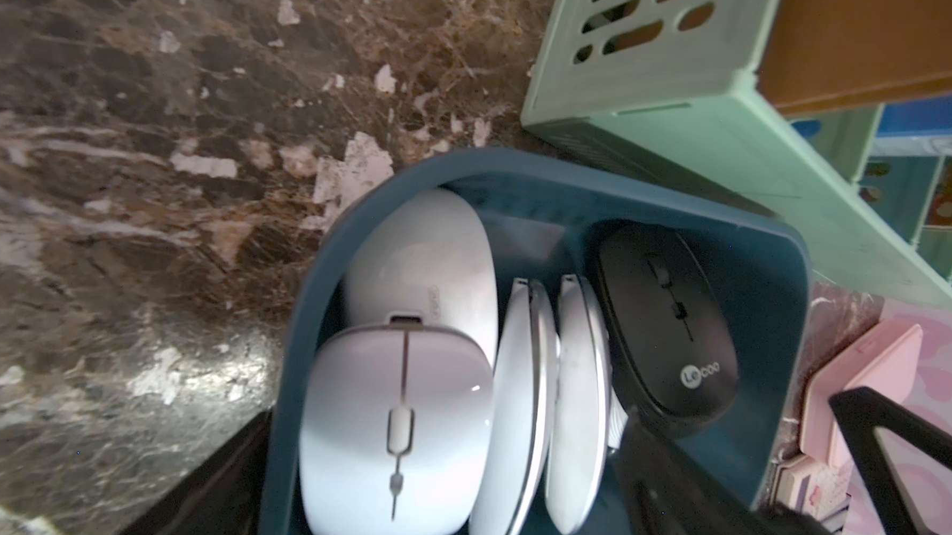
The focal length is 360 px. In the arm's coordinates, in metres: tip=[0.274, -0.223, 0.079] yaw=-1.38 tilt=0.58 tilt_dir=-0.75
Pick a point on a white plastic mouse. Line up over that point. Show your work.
White plastic mouse: at (399, 398)
Where the gripper would land: (443, 421)
Offset right in the picture ≈ -0.011 m
Offset up in the picture ≈ 0.008 m
Picture right, in the arm's axes = (cos(yaw), sin(yaw)) = (cos(-1.38), sin(-1.38)) = (0.190, -0.982)
Picture up, in the arm's axes = (-sin(yaw), cos(yaw)) = (0.982, 0.190)
Move = offset right · picture right + offset up · picture up = -0.011 · (0.190, -0.982) + 0.008 · (0.982, 0.190) = (0.006, 0.012) m
Goal = tip + move = (0.274, -0.223) + (0.006, 0.012) = (0.280, -0.211) m
Distance to move = √(0.006² + 0.012²) = 0.013 m
Lined up already (within 0.02 m)? 0.013 < 0.02, so yes
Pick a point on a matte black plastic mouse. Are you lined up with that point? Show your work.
Matte black plastic mouse: at (673, 350)
Where the gripper would land: (443, 421)
Offset right in the picture ≈ 0.114 m
Offset up in the picture ≈ -0.008 m (measured in the arm's xy plane; from this camera angle, the point appears above the landing spot)
Picture right, in the arm's axes = (cos(yaw), sin(yaw)) = (cos(-1.38), sin(-1.38)) = (0.190, -0.982)
Picture up, in the arm's axes = (-sin(yaw), cos(yaw)) = (0.982, 0.190)
Move = offset right · picture right + offset up · picture up = 0.114 · (0.190, -0.982) + (-0.008) · (0.982, 0.190) = (0.014, -0.113) m
Goal = tip + move = (0.274, -0.223) + (0.014, -0.113) = (0.288, -0.336) m
Distance to move = √(0.014² + (-0.113)²) = 0.114 m
Lined up (within 0.02 m)? 0.114 ≥ 0.02, so no
